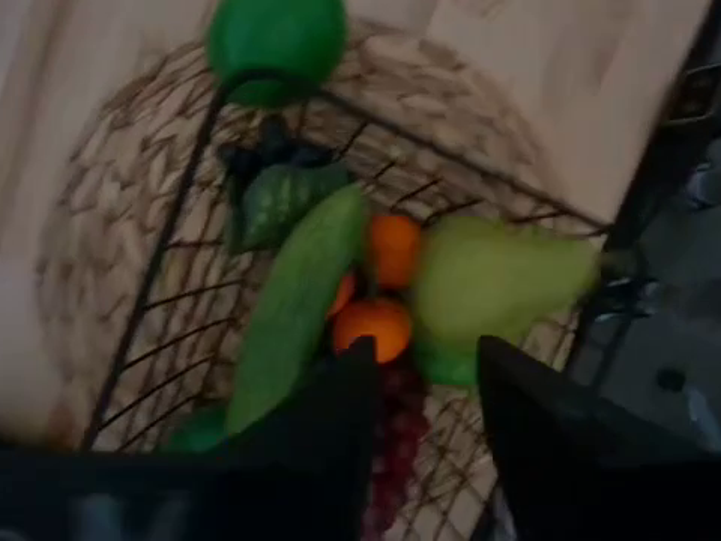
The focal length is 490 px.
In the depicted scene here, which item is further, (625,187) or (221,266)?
(625,187)

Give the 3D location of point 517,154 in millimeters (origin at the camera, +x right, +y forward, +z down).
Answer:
(114, 348, -85)

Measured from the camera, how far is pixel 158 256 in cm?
20.9

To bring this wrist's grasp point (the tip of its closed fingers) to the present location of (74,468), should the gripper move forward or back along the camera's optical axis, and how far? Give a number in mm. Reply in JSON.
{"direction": "back", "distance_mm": 72}

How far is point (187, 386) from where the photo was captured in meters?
0.343

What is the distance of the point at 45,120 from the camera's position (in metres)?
0.320

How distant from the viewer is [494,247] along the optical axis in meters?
0.244

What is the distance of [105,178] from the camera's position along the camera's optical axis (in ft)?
1.040

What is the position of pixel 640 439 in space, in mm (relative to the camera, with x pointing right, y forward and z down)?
(36, 59, 22)

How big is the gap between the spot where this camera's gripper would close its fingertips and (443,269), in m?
0.151

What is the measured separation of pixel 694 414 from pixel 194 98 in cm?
146.7

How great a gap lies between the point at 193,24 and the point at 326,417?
330 millimetres

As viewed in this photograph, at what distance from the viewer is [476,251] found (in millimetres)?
247

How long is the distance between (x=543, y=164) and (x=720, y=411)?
4.367 feet

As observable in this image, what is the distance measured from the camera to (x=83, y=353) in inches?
13.05

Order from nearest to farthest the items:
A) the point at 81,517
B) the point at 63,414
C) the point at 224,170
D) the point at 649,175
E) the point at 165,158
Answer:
the point at 81,517
the point at 224,170
the point at 165,158
the point at 63,414
the point at 649,175

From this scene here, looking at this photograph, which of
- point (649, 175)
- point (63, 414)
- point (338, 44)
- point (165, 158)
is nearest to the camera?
point (338, 44)

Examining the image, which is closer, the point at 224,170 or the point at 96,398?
the point at 224,170

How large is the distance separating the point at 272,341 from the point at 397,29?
229mm

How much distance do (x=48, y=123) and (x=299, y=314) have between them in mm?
226

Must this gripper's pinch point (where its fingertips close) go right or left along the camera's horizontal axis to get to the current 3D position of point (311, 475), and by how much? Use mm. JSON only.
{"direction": "left", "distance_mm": 22}

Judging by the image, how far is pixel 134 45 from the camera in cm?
32.0

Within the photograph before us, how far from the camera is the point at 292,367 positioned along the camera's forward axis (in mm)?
242

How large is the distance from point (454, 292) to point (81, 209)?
9.49 inches

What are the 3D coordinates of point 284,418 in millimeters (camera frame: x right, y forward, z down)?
(-10, 68, 20)

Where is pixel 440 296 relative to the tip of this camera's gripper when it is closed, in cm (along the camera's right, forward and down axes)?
(2.6, 14.8, -0.6)

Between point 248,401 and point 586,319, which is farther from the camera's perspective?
point 586,319
